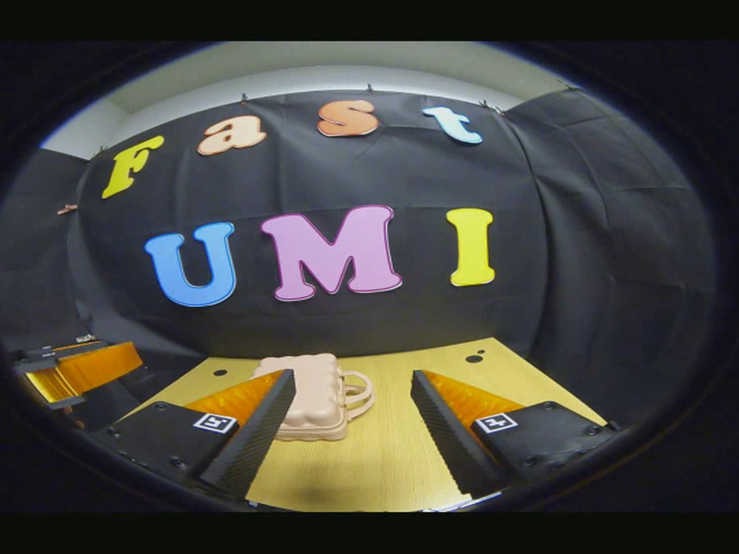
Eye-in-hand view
The image puts pixel (454, 172) at a depth of 616 mm.
Along the depth axis, pixel (474, 190) lies beyond pixel (231, 154) by 135 mm.
Of the pair pixel (425, 335) and pixel (259, 204), the one farther out is pixel (425, 335).
